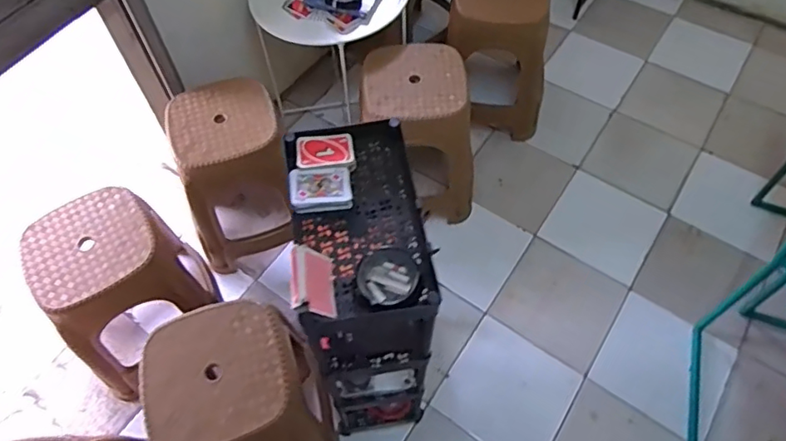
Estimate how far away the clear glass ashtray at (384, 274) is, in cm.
79.3
